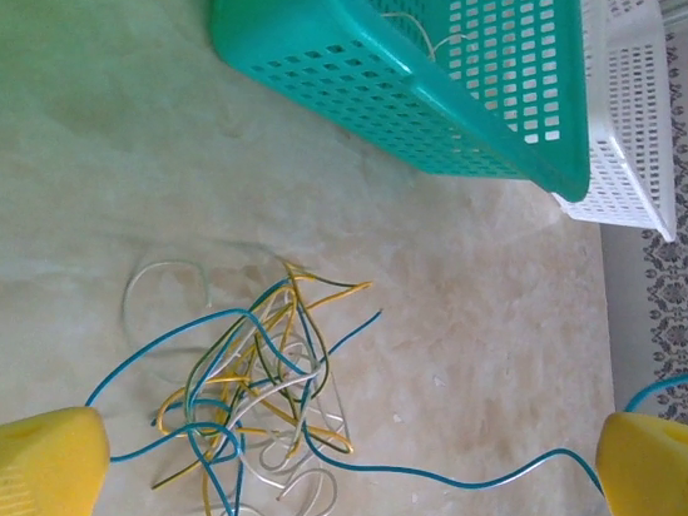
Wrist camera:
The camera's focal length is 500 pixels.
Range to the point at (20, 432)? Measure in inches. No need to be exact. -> 3
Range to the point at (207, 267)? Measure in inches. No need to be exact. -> 9
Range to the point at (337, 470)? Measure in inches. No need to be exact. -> 11
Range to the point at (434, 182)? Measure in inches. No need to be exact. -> 15
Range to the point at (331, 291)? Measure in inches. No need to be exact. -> 11
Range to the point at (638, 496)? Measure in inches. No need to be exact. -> 3
